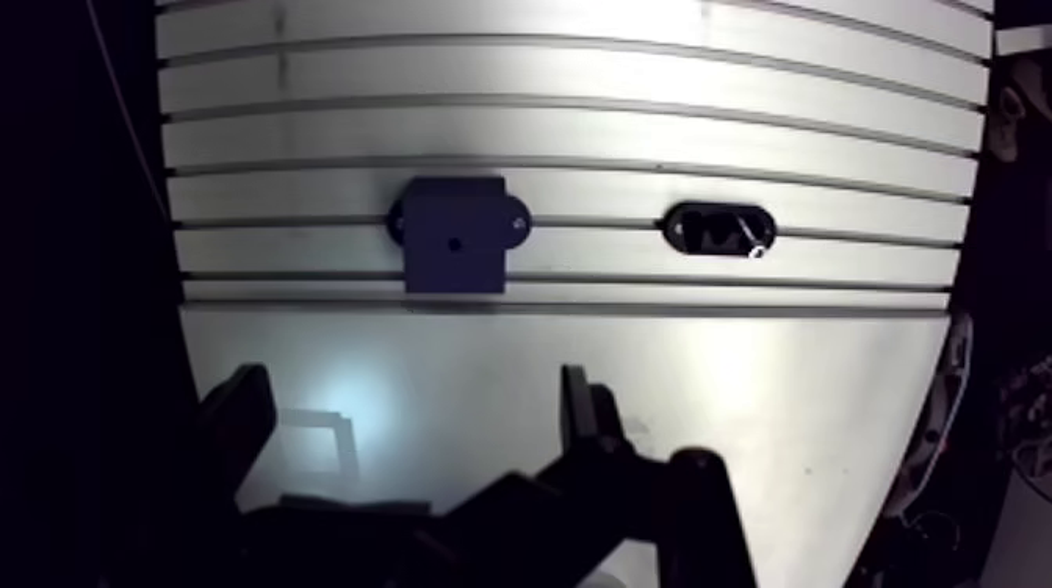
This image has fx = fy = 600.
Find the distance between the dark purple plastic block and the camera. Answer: It's 16.8 inches away.
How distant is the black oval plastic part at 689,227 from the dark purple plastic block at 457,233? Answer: Just about 7.7 inches.
